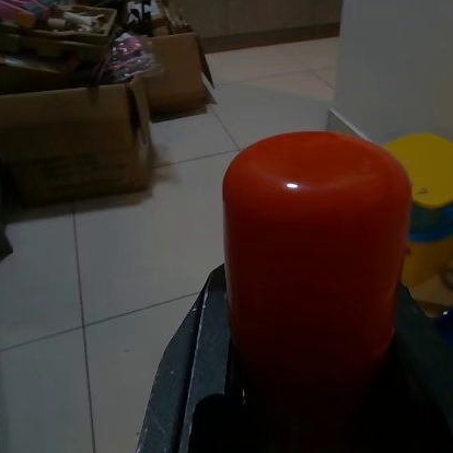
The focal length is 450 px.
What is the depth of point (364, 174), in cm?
6.3
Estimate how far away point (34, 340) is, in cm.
92.7
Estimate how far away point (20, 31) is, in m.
1.062
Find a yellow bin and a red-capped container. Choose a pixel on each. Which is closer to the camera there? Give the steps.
Yellow bin: pixel (438, 222), depth ≈ 87.9 cm
Red-capped container: pixel (316, 202), depth ≈ 5.9 cm
Depths: 5.9 < 87.9
Closer to the camera: red-capped container
